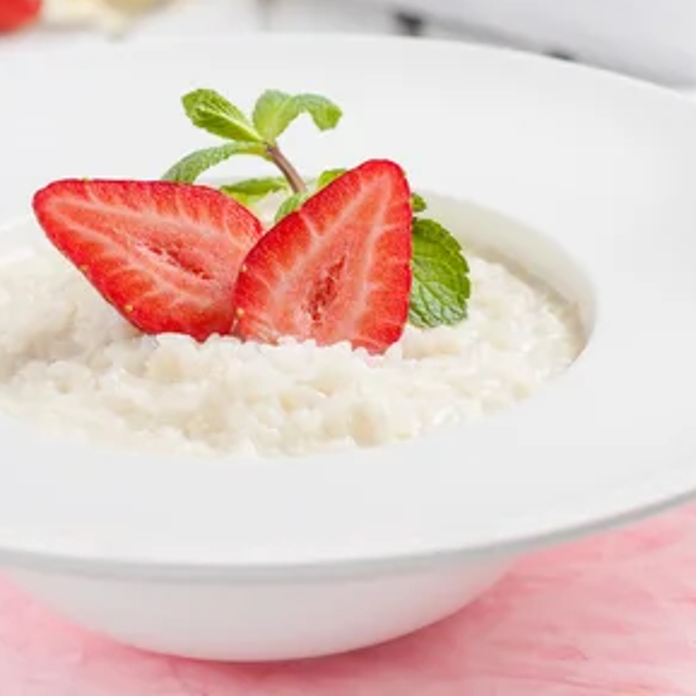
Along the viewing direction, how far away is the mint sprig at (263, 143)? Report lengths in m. I'd estimate 0.718 m.
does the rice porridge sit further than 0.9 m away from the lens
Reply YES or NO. NO.
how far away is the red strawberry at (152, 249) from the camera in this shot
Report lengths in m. That's 0.692 m.
